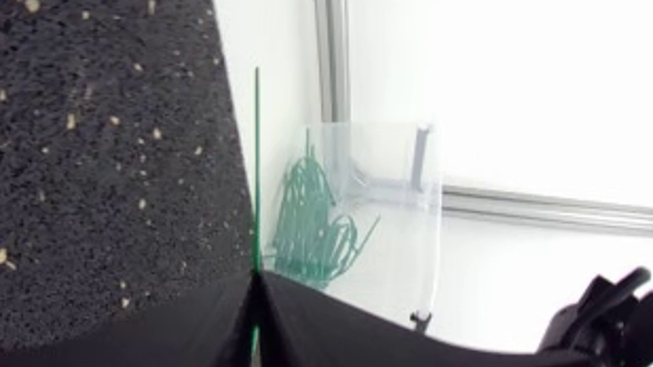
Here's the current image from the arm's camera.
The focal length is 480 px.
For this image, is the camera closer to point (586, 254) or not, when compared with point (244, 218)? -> nope
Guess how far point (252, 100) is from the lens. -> roughly 397 mm
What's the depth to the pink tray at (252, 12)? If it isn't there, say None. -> None
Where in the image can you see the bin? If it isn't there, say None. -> (392, 167)
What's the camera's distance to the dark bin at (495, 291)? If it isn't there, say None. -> None
